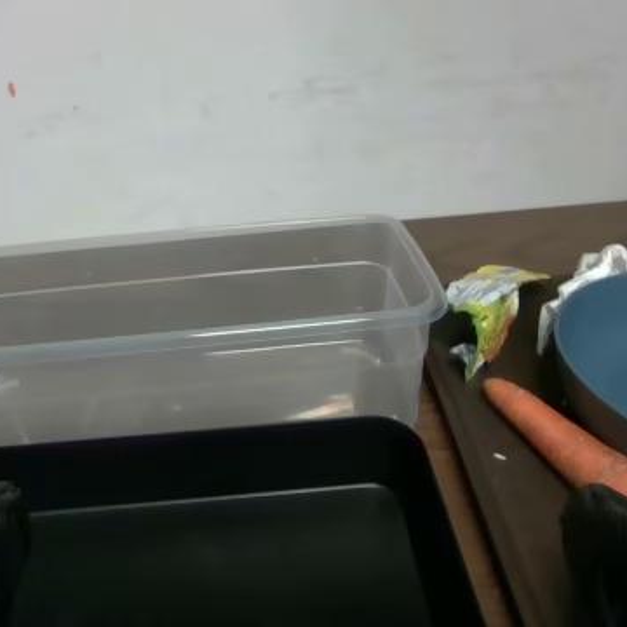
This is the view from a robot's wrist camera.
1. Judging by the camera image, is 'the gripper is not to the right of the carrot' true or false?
True
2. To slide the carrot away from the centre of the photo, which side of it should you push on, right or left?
Left
